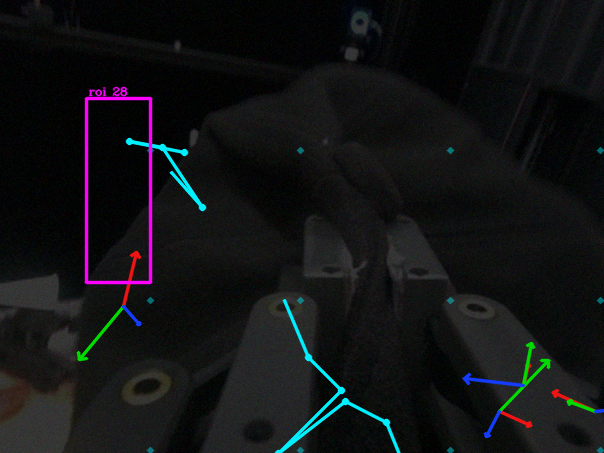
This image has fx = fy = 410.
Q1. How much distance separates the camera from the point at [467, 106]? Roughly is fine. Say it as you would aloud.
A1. One hundred forty-nine centimetres.

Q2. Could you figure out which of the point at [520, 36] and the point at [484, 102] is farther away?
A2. The point at [520, 36].

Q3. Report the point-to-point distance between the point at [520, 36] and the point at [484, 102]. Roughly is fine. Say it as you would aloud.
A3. One hundred three centimetres.

